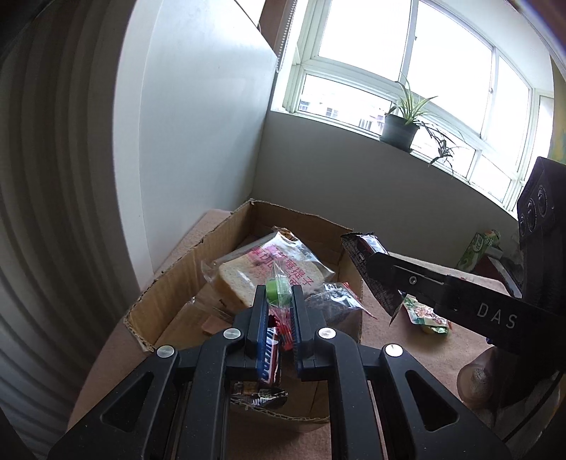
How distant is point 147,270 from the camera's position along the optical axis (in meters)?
0.222

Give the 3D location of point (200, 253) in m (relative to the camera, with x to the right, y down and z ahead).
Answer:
(-0.082, 0.020, 0.218)

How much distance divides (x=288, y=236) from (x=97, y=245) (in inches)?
9.06

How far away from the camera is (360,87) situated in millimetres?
1144

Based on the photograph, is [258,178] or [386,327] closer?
[386,327]

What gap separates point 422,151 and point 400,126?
38.20 inches

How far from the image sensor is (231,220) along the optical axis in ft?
0.891

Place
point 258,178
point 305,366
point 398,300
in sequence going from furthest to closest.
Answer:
point 258,178
point 398,300
point 305,366

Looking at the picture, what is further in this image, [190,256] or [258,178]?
[258,178]

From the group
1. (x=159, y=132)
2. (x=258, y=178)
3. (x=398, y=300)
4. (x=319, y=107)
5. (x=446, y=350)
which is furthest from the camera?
(x=319, y=107)

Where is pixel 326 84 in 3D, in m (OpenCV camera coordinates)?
(0.321, -1.023, 1.197)

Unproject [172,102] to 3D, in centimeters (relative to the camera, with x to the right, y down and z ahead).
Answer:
(-11.7, -14.6, 18.6)

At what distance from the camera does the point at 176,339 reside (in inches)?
6.74

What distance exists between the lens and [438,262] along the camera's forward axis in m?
0.874

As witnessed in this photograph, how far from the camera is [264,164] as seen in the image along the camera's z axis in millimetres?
767

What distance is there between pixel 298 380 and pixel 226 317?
96 millimetres

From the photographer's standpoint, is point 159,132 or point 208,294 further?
point 208,294

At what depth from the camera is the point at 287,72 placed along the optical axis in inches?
29.39

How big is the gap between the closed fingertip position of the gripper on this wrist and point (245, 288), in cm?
7.0

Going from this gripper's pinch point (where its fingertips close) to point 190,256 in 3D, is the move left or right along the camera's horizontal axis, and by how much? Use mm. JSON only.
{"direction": "left", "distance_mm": 86}

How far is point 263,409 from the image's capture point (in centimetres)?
9.4

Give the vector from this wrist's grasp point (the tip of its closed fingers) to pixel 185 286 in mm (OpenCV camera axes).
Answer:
(-94, 16, 70)

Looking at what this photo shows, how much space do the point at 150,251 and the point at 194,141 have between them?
16.3 centimetres

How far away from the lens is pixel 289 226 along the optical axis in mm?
323

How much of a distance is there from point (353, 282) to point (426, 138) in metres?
1.641

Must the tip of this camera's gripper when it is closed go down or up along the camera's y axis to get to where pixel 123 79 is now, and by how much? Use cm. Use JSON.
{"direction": "up", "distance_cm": 15.1}

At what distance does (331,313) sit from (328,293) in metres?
0.019
